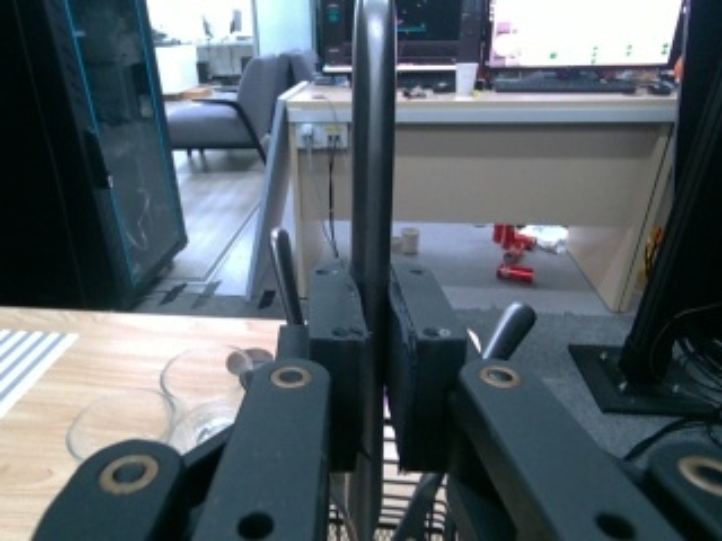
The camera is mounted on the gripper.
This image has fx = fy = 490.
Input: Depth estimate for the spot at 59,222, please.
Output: roughly 142.3 centimeters
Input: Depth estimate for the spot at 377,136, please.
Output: roughly 8.6 centimeters
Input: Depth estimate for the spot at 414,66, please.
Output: roughly 189.9 centimeters
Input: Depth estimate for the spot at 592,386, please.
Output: roughly 146.5 centimeters
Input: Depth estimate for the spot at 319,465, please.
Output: roughly 5.5 centimeters
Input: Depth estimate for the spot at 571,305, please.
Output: roughly 190.4 centimeters
